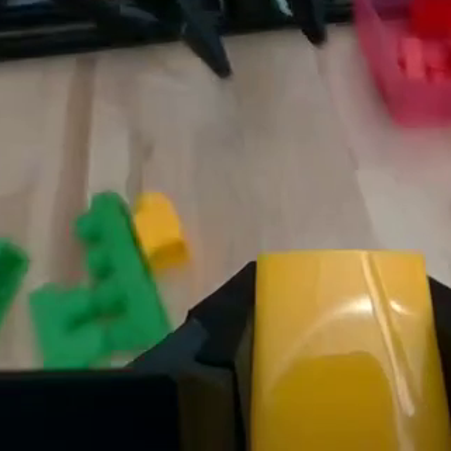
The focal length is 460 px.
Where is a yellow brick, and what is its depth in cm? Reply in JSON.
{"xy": [158, 225], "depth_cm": 34.1}
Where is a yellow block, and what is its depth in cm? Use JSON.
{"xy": [349, 378], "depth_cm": 6.9}
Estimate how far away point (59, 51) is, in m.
0.49
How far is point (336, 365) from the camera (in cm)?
7.0
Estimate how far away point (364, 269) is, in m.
0.08
